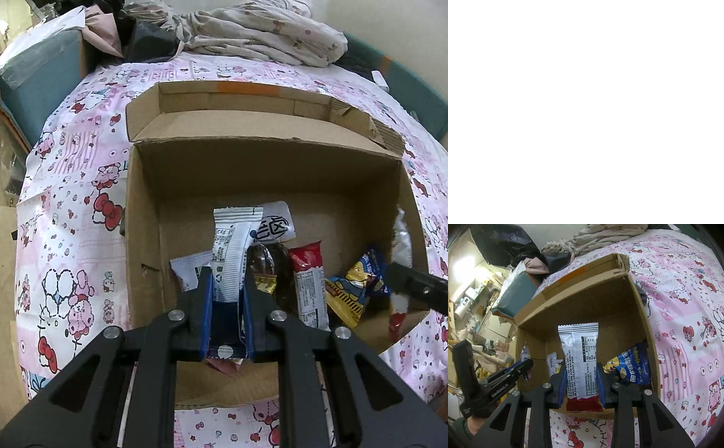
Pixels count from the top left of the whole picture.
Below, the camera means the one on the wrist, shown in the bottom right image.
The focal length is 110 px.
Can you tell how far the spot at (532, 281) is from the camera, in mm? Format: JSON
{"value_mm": 730}

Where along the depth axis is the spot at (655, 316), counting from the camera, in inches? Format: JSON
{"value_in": 7.4}

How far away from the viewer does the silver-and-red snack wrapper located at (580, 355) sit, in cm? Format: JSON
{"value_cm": 11.1}

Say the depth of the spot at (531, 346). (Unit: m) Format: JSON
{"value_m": 0.275}

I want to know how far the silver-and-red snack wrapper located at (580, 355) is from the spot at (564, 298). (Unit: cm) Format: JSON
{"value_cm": 10.7}

